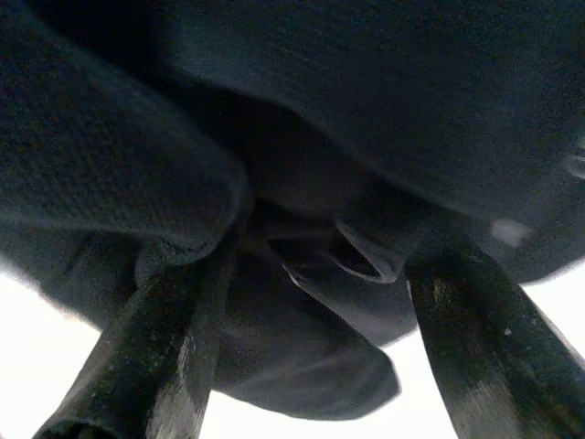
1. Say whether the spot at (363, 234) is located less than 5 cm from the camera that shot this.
Nope.
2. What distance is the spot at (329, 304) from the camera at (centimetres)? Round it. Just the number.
15
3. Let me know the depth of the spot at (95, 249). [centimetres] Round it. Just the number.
8
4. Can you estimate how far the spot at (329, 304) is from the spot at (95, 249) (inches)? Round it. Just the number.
4
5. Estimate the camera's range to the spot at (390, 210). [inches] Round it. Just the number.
3
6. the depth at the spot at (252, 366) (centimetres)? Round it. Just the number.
13
